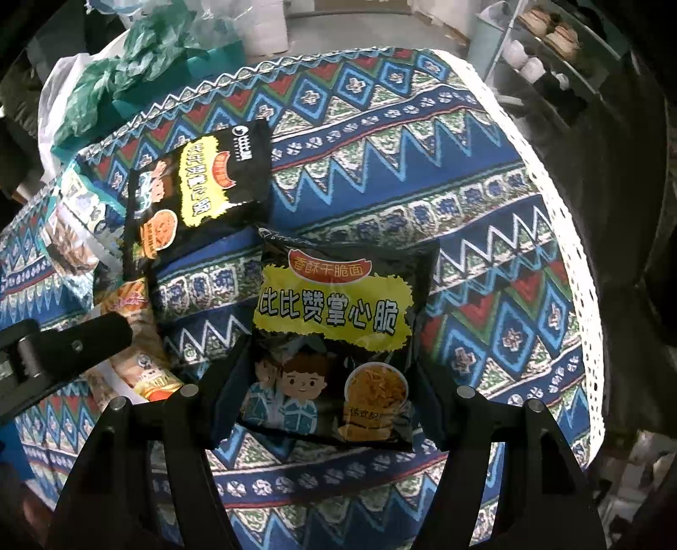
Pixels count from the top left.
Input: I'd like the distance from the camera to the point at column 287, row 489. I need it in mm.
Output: The depth is 112 millimetres.
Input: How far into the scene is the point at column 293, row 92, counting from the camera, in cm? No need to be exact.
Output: Roughly 17 centimetres from the viewpoint.
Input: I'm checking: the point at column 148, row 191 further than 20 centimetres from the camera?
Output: no
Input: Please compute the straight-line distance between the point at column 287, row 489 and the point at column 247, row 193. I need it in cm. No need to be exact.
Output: My estimate is 17 centimetres.
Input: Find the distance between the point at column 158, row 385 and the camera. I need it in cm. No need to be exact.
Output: Its depth is about 11 centimetres.
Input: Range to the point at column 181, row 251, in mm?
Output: The depth is 143 millimetres.
